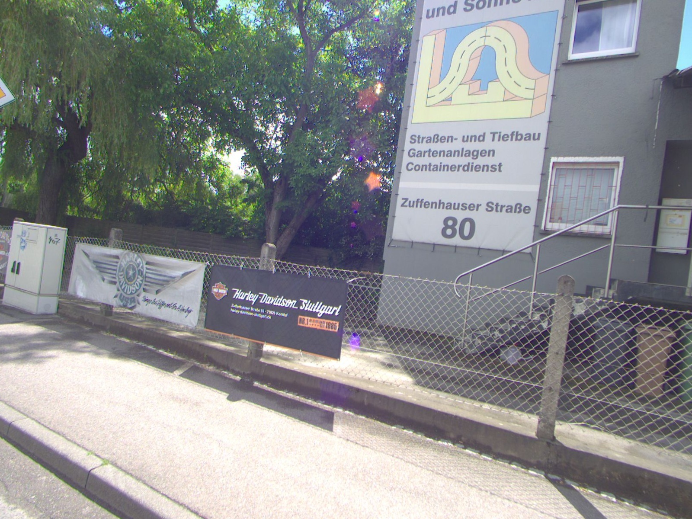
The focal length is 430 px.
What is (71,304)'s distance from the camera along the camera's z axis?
795cm

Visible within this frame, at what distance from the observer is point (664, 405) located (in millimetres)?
5390

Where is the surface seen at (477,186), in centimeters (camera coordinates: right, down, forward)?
(277, -148, 900)

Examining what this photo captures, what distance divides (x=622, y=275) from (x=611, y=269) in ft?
0.62

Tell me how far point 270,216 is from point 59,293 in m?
10.1

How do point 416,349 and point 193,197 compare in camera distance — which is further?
point 193,197

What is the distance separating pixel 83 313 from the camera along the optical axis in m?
6.56

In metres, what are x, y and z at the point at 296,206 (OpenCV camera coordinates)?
(-1.90, -1.96, 16.42)

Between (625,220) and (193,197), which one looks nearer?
(625,220)

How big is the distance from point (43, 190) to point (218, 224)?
7.92 metres

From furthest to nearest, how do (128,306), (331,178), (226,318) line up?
(331,178) > (128,306) > (226,318)

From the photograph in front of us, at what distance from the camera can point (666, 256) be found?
7717mm

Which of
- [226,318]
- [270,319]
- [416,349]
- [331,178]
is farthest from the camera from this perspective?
[331,178]

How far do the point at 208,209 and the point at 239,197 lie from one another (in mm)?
3454

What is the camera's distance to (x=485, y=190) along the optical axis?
8898mm

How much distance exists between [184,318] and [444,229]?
585 cm

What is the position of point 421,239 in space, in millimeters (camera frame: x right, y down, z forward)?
(1676, -417, 9505)

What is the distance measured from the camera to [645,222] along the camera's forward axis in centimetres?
751

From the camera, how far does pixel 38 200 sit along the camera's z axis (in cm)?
1921

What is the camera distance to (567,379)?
245 inches

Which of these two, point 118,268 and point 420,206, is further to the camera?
point 420,206

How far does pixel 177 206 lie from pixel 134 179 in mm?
4431

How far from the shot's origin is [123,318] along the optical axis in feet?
21.3
